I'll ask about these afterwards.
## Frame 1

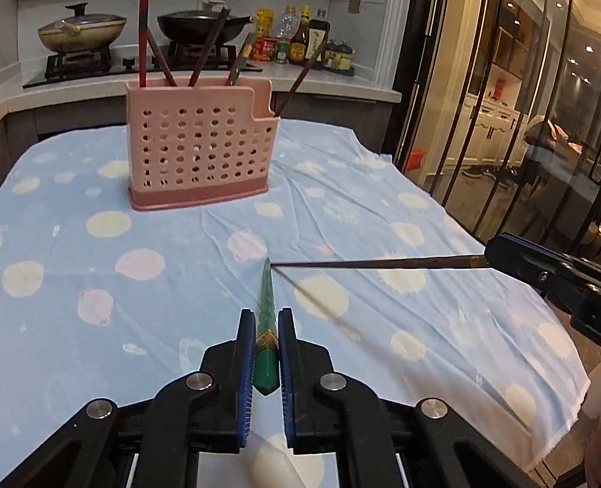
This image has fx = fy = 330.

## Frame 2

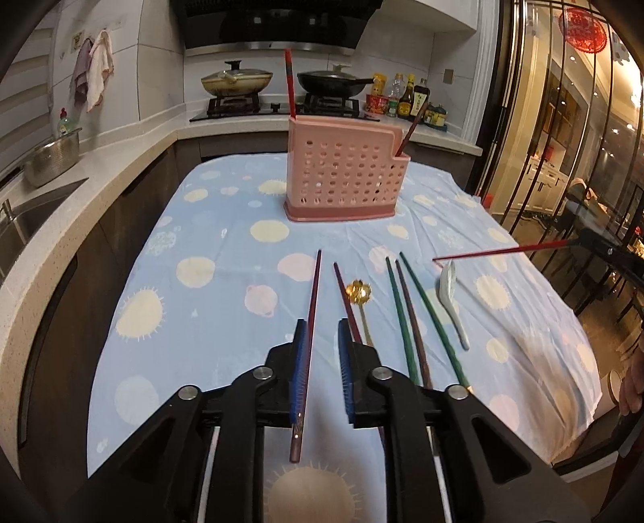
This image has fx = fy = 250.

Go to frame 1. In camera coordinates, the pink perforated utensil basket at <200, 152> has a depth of 0.346 m.
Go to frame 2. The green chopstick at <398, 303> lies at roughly 0.256 m from the camera.
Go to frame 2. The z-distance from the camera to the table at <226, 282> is 0.254 m.
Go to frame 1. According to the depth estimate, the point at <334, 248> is 0.363 m from the camera.
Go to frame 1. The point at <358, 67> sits 1.271 m from the camera.
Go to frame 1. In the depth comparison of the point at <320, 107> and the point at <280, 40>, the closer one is the point at <320, 107>.
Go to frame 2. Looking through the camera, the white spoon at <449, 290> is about 0.266 m away.
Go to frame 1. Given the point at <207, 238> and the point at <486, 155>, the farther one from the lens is the point at <486, 155>.
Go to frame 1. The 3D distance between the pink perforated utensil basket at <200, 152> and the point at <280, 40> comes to 1.169 m.
